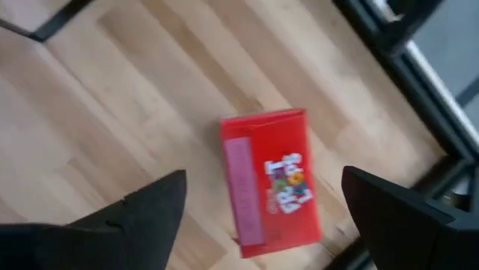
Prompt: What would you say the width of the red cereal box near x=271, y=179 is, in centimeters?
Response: 4.3 cm.

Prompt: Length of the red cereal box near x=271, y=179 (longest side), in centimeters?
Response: 7.1 cm.

